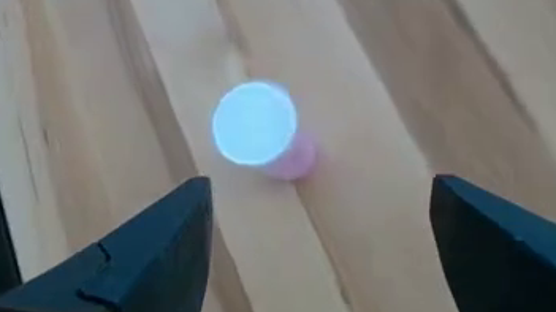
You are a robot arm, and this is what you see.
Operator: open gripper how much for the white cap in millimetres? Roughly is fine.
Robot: about 26 millimeters
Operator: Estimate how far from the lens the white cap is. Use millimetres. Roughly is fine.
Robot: about 160 millimeters
